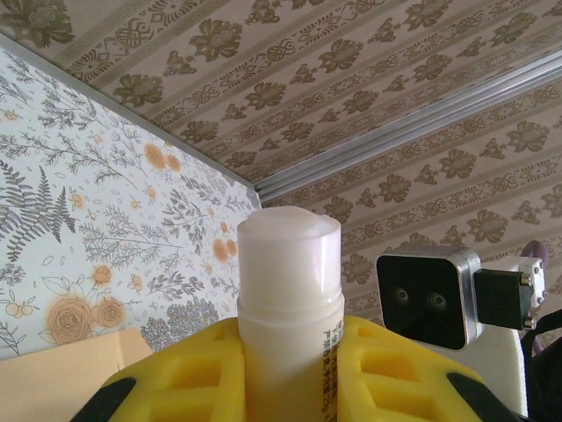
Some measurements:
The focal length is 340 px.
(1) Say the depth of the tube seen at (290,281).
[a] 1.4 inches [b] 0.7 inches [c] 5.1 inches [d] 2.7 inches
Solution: d
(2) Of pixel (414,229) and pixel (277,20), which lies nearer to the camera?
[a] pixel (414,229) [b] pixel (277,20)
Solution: b
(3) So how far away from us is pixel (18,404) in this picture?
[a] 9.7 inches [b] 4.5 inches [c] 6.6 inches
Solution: a
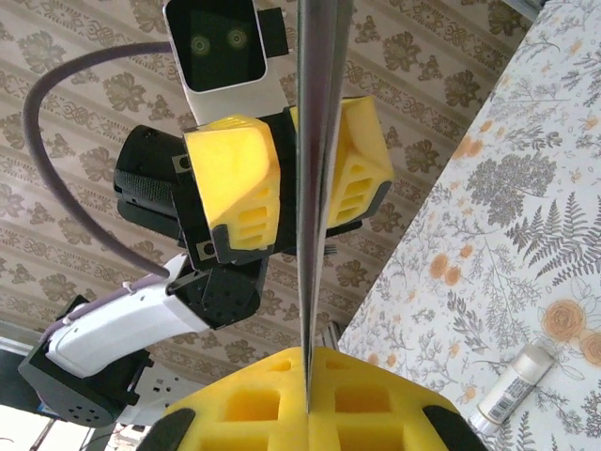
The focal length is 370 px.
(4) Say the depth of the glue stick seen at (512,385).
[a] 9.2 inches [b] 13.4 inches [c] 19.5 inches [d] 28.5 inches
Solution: b
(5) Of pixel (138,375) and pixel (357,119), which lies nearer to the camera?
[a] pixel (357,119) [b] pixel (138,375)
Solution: a
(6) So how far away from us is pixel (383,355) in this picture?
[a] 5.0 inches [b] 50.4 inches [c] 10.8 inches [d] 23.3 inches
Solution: d
